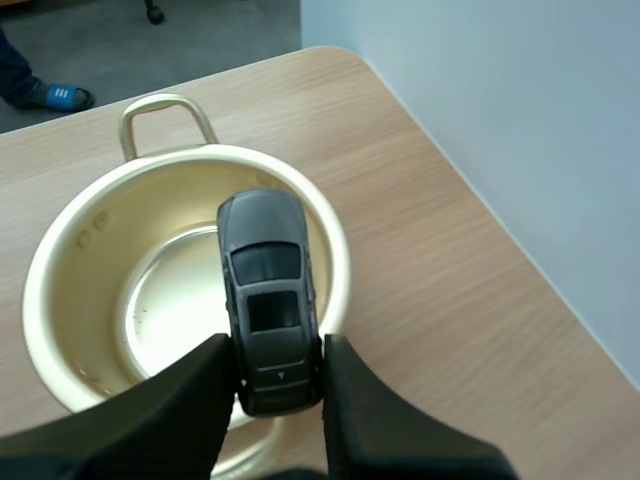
i need the depth for the spot at 348,113
Measure in cm. Roughly is fine. -> 36cm
Find the depth of the spot at 475,56. Measure in cm. Roughly is fine. -> 26cm
Say which is nearer to the lens: the spot at 294,188 or the spot at 467,311. -> the spot at 294,188
